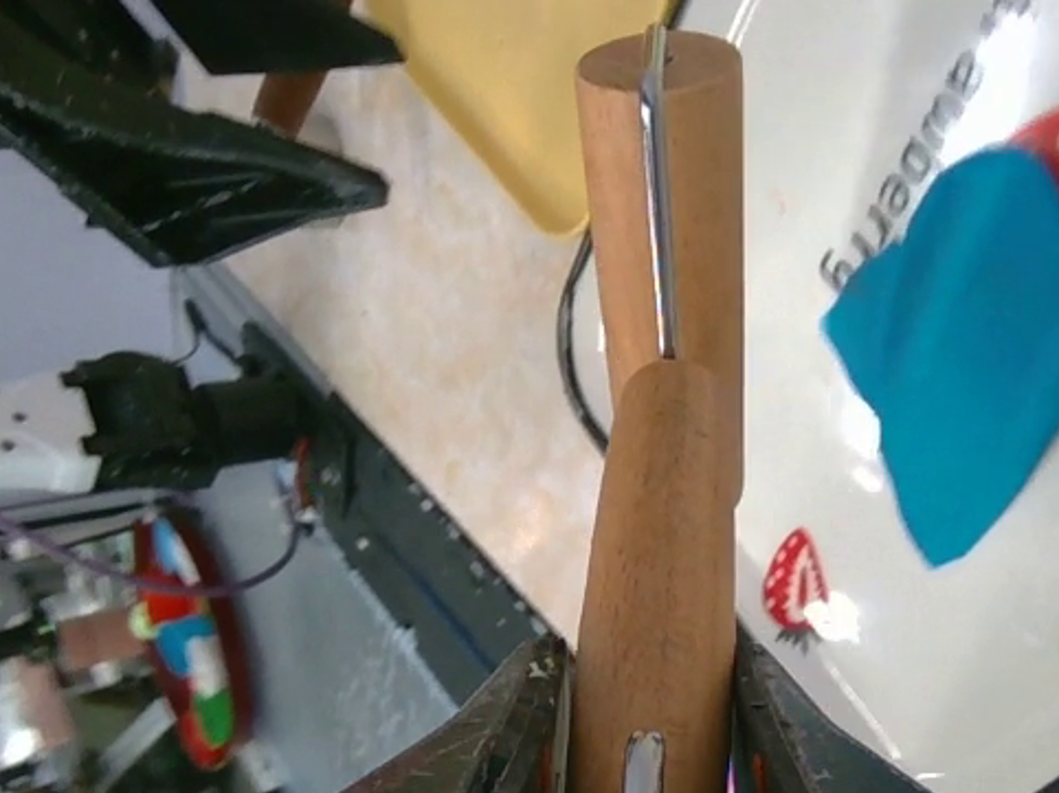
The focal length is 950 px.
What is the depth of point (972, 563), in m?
0.29
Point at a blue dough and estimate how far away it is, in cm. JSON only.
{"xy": [978, 324], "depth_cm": 26.9}
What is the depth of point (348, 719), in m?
0.77
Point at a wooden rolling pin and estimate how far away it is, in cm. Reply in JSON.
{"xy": [655, 646], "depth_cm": 13.1}
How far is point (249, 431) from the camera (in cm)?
67.1
